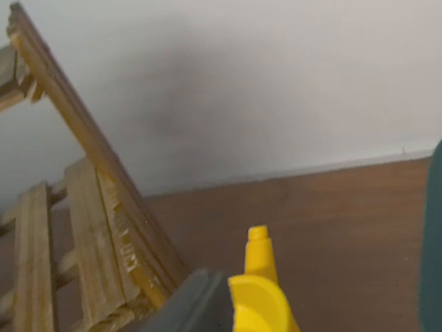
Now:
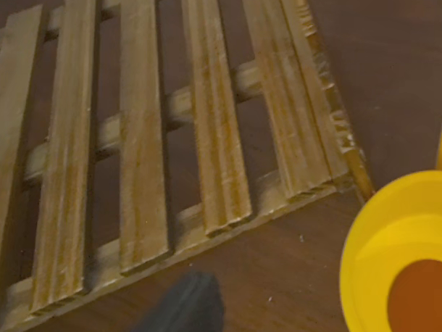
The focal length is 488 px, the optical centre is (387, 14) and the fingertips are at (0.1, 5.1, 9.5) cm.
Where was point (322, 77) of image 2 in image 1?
[123, 228]
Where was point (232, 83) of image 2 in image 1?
[52, 270]
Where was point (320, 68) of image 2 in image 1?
[121, 226]
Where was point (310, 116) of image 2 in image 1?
[114, 266]
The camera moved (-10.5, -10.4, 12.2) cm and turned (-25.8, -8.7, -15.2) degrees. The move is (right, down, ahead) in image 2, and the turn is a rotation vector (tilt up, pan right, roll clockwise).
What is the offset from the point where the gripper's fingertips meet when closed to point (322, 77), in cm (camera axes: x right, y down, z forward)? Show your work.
In image 1: (123, 228)
Lens distortion: small, but non-square pixels can throw off triangulation
Estimated depth ≈ 26.3 cm
Right of the camera ≈ -3.5 cm
Down from the camera ≈ 3.2 cm
From the fingertips = (right, down, depth) - fingertips = (-3.5, 3.2, 26.3) - (0.1, 5.1, 9.5) = (-3.6, -1.9, 16.8) cm
Between the fingers? no
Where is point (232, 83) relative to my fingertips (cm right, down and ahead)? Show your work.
In image 1: (52, 270)
Lens distortion: small, but non-square pixels can throw off triangulation
Estimated depth ≈ 29.2 cm
Right of the camera ≈ -9.3 cm
Down from the camera ≈ 3.9 cm
From the fingertips = (right, down, depth) - fingertips = (-9.3, 3.9, 29.2) - (0.1, 5.1, 9.5) = (-9.4, -1.2, 19.7) cm
Between the fingers? no
